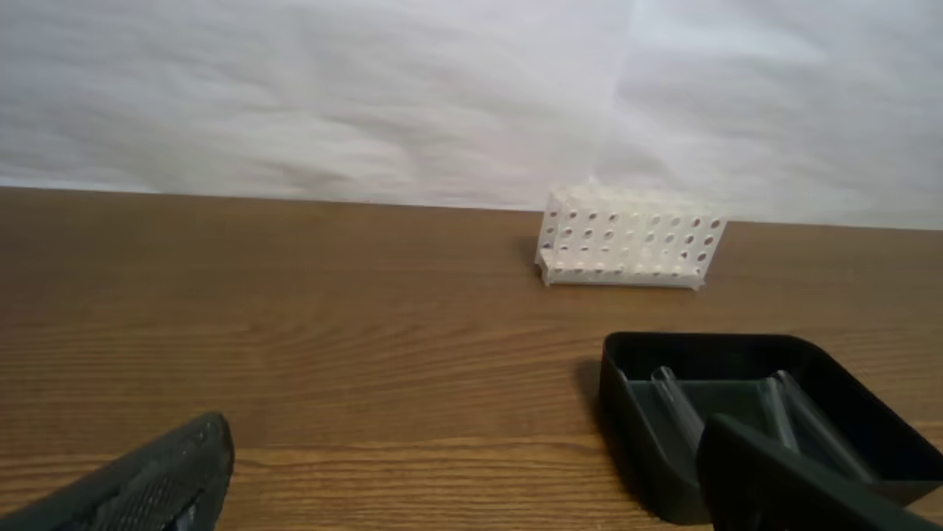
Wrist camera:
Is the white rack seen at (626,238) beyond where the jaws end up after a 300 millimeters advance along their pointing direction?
yes

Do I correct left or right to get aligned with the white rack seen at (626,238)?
right

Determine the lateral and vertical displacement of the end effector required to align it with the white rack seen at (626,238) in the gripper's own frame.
157 millimeters right, 115 millimeters down

